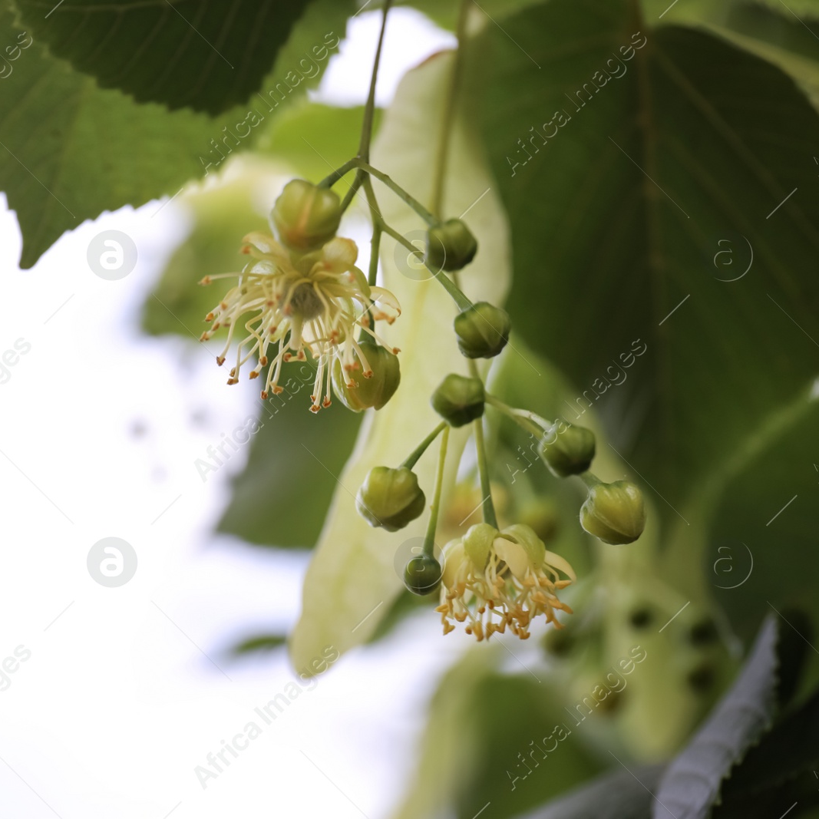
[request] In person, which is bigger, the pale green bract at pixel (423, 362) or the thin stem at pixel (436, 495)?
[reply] pale green bract
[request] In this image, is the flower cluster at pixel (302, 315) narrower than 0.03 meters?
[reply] yes
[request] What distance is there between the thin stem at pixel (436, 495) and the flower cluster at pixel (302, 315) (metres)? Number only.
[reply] 0.020
